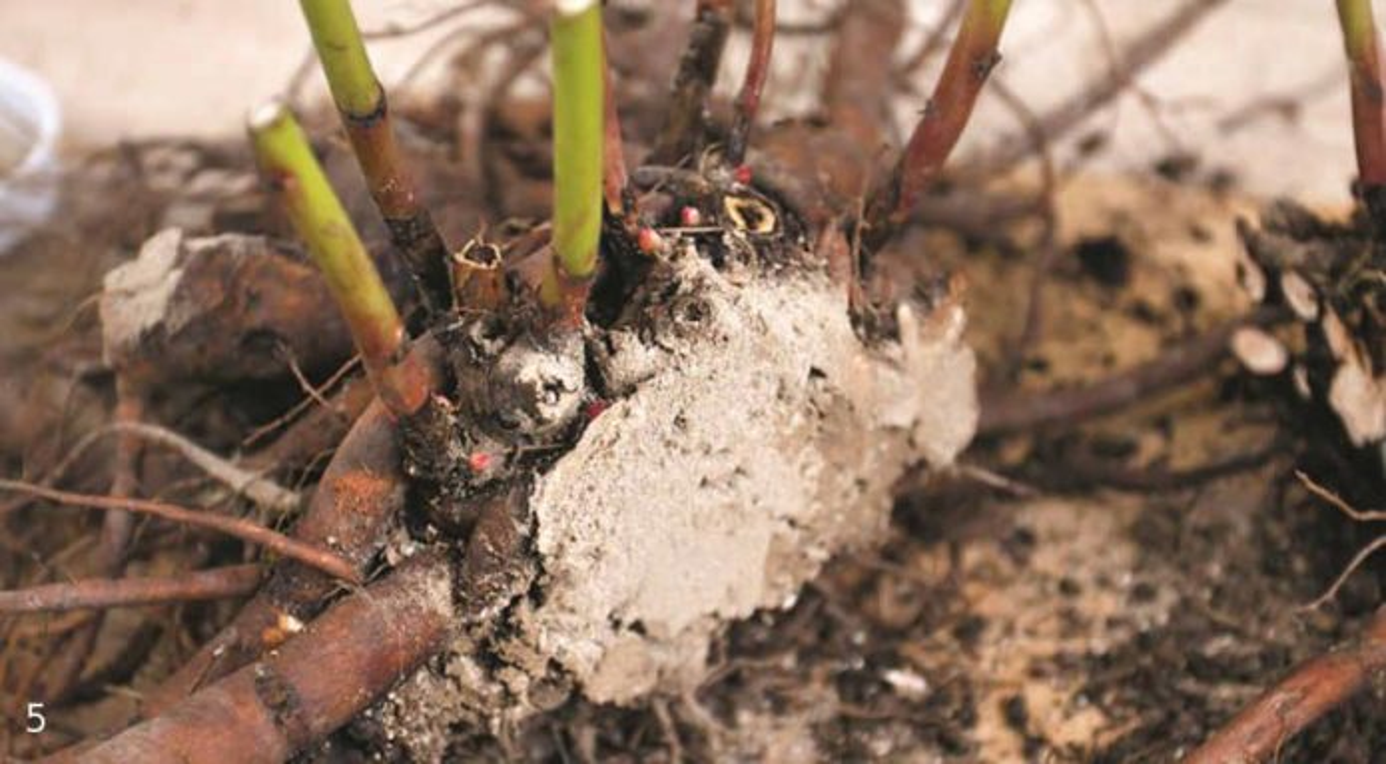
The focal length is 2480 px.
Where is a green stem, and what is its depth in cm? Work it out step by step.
Pixel: (338, 254)
Endpoints: (262, 106), (413, 409)
Apparent size = sqrt((413 - 262)^2 + (409 - 106)^2) = 339 px
Actual size: about 6.2 cm
Depth = focal length * actual size / apparent size = 2480 * 6.2 / 339 = 45.4 cm
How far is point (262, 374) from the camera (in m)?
0.614
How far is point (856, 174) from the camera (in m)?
0.615
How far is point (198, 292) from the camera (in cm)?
60.3
